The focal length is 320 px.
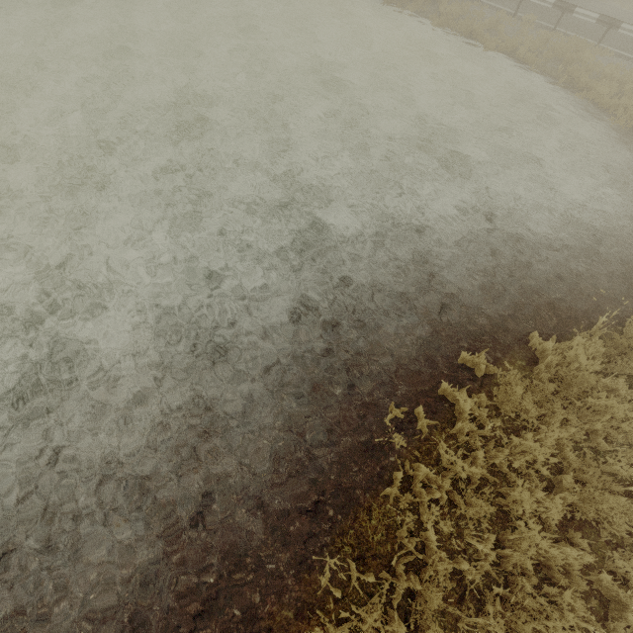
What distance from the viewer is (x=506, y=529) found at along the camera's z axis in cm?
398

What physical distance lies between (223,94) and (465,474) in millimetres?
11969

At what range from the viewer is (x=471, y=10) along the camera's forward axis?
15.2 m

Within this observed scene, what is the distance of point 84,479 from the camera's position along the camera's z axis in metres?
4.13

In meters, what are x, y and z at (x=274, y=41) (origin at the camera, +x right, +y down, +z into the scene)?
(-1.69, -11.10, 12.76)

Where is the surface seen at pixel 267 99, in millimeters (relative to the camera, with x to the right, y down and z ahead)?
(-1569, -6956, 10141)

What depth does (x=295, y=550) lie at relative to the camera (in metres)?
3.85

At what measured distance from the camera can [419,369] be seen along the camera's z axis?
527cm

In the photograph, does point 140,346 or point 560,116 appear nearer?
point 140,346

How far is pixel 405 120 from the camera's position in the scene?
10.1 meters

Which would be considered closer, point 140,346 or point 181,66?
point 140,346

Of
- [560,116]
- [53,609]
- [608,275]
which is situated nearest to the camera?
[53,609]

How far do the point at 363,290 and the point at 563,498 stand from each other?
4.23 meters

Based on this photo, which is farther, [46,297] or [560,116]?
[560,116]

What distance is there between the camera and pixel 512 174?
28.8ft

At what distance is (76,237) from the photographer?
6445 mm

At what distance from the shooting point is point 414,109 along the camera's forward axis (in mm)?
10516

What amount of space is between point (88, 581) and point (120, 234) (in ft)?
18.8

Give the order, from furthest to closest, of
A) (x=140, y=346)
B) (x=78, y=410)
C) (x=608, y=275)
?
(x=608, y=275) → (x=140, y=346) → (x=78, y=410)

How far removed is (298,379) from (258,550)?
223 cm

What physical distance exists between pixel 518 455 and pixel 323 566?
9.40 ft

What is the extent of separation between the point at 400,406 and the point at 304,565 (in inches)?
94.8

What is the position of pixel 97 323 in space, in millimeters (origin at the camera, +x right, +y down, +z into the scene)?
(-3737, 127, 5398)
